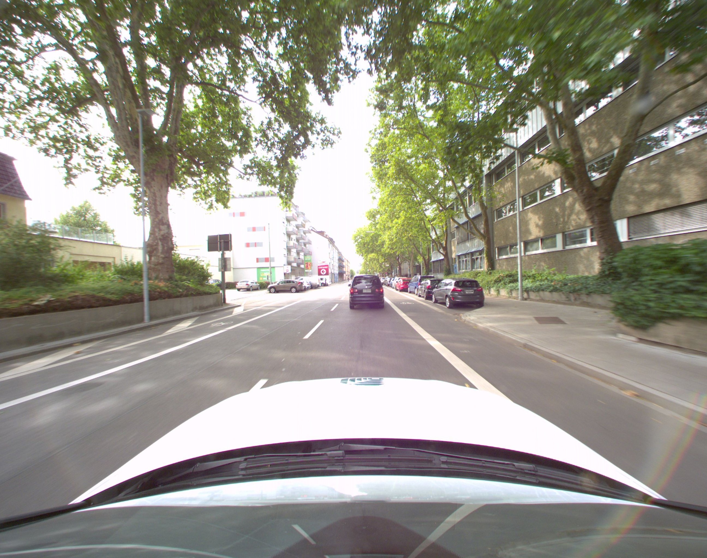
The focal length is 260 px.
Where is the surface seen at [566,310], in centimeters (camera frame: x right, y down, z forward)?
(730, 114, 929)

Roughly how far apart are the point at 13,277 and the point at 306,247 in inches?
2389

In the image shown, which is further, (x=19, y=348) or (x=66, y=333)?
(x=66, y=333)

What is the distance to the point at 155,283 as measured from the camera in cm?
1253

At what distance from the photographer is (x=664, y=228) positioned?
1207 cm

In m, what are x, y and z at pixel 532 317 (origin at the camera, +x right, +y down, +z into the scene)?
(5.55, 1.26, 8.46)

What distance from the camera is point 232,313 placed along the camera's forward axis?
14.0 meters

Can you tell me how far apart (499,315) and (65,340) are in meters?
14.0

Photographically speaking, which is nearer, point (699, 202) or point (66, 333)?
point (66, 333)

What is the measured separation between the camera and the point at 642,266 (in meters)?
4.92

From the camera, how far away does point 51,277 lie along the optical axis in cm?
906

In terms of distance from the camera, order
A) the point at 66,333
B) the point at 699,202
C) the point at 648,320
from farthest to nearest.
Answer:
the point at 699,202
the point at 66,333
the point at 648,320

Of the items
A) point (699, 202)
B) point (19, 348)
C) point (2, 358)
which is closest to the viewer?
point (2, 358)

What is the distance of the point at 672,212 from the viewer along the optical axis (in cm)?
1171

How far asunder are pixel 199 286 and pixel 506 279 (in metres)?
18.1

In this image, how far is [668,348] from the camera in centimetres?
452

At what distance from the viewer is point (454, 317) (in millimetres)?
10199

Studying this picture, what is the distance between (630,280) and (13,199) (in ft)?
105

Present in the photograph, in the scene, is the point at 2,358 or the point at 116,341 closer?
the point at 2,358

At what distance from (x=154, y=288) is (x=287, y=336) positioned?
8.88 m

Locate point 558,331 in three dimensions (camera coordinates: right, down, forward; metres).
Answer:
(4.82, 1.29, 6.37)

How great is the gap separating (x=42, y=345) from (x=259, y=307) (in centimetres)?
945

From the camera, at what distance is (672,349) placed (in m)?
4.49
